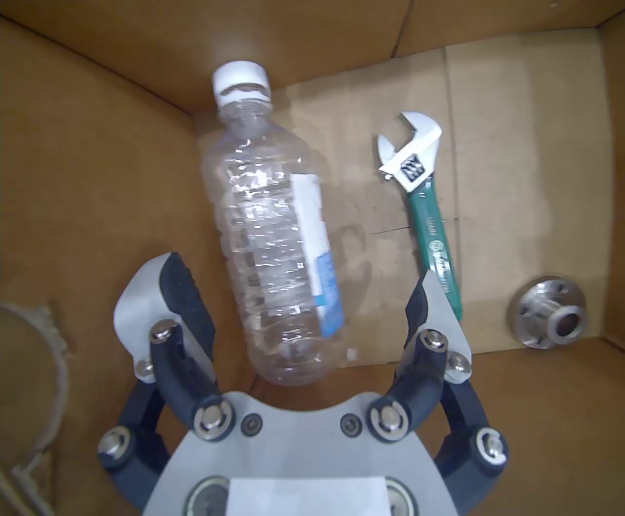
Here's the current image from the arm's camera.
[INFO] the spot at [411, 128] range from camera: 14.9 centimetres
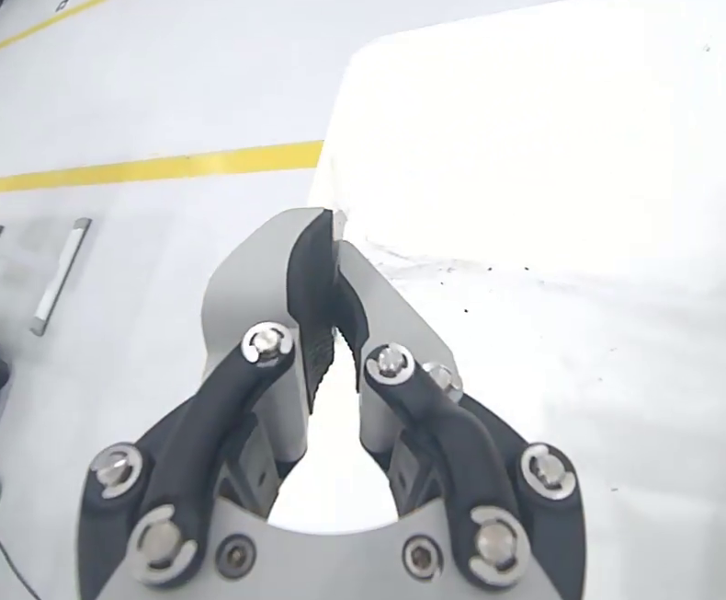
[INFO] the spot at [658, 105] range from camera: 36.3 centimetres
